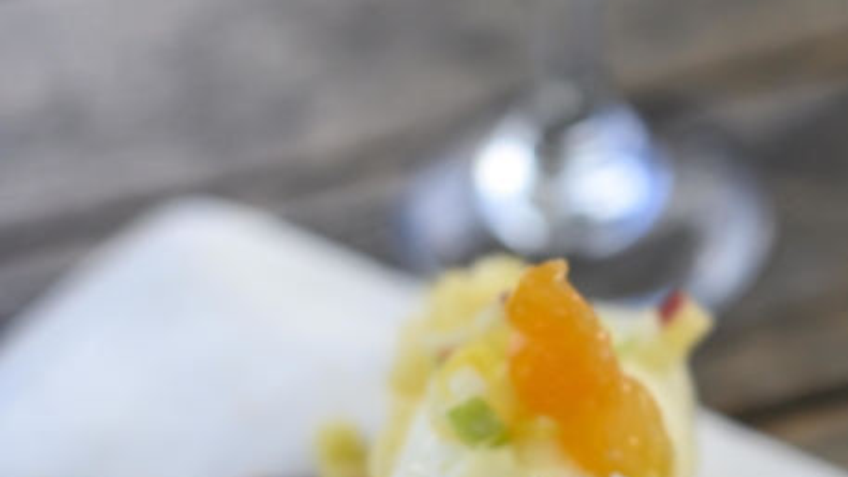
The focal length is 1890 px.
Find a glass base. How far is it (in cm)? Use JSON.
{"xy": [635, 271], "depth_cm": 34.9}
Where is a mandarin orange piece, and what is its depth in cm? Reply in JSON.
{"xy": [583, 381], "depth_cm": 24.6}
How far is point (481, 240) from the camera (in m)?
0.358
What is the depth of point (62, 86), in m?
0.396
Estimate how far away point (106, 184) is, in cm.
37.3
